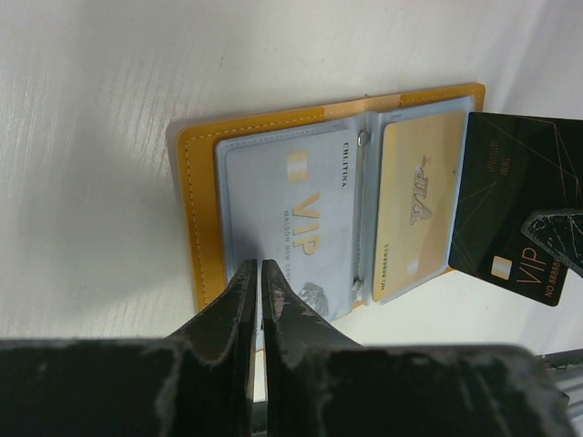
[request] How do the silver VIP card near (291, 218) and the black VIP card near (524, 192) compare, which is closer to the camera?
[reply] the silver VIP card
[request] From the camera, how far is the holder near (197, 210)?
[reply] approximately 0.13 meters
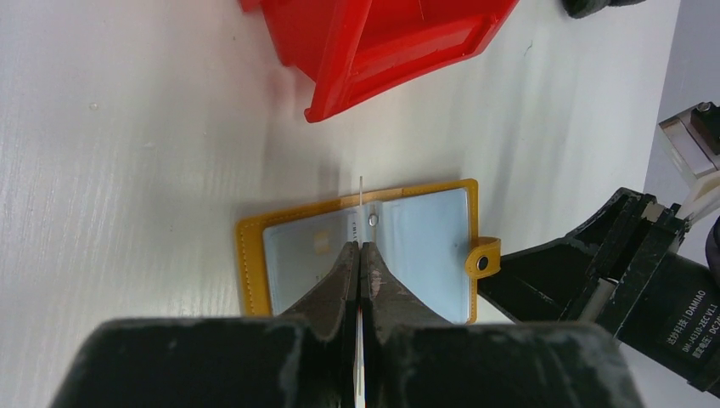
[request] How do the credit card near (362, 194) and the red bin near (382, 42) compare, which is closer to the camera?
[reply] the red bin
[request] From the camera, how far is pixel (606, 167)?
[reply] approximately 0.43 meters
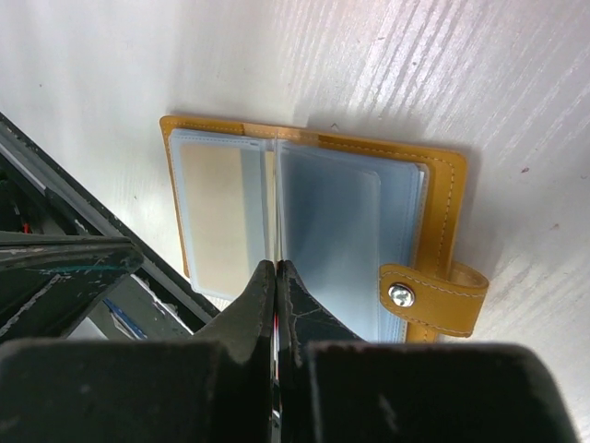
[request] How do the snap near (430, 300) and pixel (308, 80) compare, which is closer to the camera?
[reply] the snap near (430, 300)
[request] From the camera, how far is pixel (469, 116)?
[reply] approximately 0.13 meters
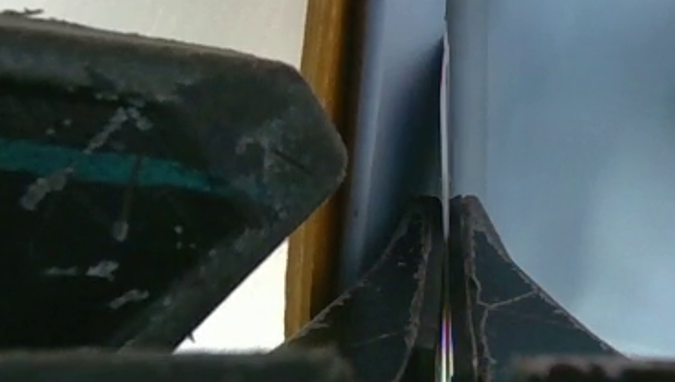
[request] How do the card holder near (564, 101) and pixel (244, 239) compare, which is closer to the camera?
[reply] pixel (244, 239)
[request] From the camera, how far is the thin pale sheet near (442, 81)?
[reply] approximately 0.15 meters
